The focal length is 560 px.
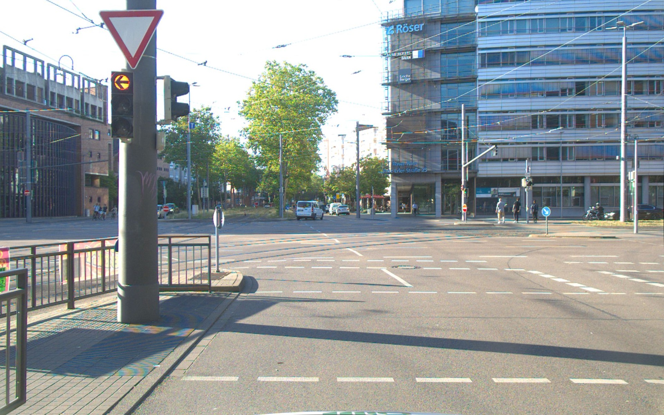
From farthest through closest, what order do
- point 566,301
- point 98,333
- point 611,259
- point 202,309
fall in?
point 611,259
point 566,301
point 202,309
point 98,333

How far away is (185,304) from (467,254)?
1107 cm

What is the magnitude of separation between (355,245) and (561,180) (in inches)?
1728

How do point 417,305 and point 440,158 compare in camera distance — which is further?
point 440,158

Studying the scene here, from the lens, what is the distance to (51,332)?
6.69 metres

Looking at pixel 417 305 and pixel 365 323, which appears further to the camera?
pixel 417 305

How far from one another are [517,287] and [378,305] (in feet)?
11.4

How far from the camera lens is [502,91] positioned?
60.1m

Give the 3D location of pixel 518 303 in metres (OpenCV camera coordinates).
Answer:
(2.92, 1.53, 9.00)

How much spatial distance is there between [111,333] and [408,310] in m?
4.12

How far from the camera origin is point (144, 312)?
7304 mm

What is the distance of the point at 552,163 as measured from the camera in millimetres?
59340

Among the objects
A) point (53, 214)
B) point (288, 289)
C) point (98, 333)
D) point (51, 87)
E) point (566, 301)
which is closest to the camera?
point (98, 333)

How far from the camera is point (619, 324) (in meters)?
7.48

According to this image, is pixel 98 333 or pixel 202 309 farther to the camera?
pixel 202 309

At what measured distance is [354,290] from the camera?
10.2 metres

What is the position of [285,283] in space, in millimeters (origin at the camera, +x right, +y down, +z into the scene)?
(-1041, 1505, 11083)

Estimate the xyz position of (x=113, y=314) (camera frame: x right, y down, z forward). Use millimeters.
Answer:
(-3175, 1488, 7903)

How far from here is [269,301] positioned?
9068 mm

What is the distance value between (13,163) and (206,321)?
68.2 metres

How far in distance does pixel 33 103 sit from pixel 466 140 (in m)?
55.0

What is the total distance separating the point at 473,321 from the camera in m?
7.54

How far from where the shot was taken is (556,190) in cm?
6052
